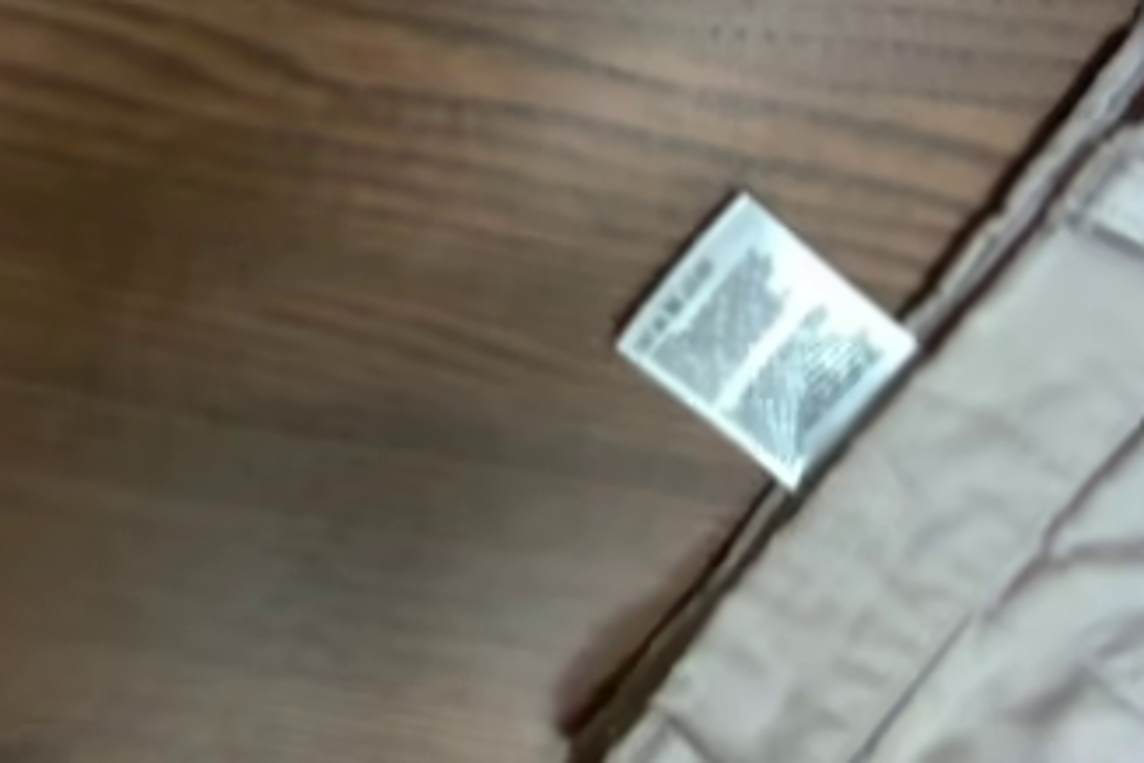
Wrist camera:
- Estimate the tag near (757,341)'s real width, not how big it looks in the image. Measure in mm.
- 48 millimetres
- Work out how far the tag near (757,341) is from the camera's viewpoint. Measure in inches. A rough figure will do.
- 9 inches
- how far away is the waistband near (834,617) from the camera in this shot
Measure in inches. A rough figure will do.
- 9 inches
